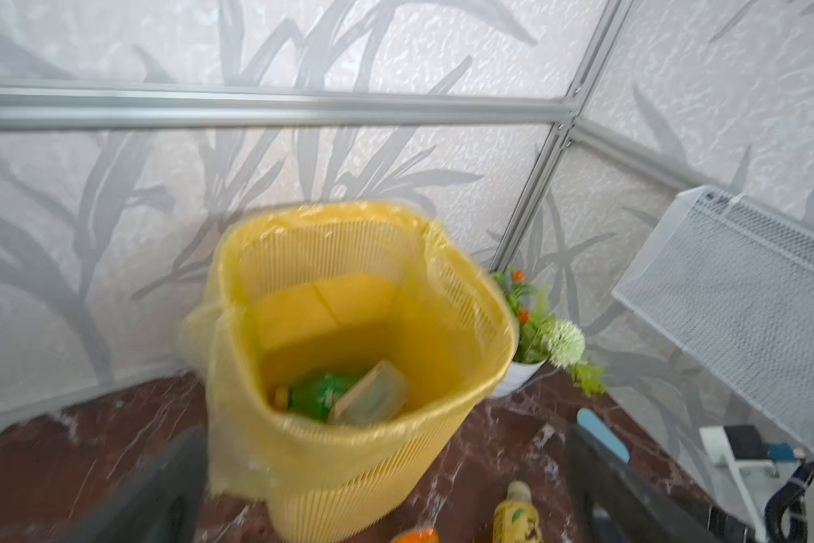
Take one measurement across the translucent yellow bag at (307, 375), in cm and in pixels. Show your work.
Actual size ~ 30.9 cm
Opposite edges: (213, 493), (431, 222)
Size in the image = sqrt((431 - 213)**2 + (493 - 222)**2) = 348 px
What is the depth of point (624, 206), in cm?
65.7
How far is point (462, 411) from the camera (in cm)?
29.1
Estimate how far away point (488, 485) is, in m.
0.512
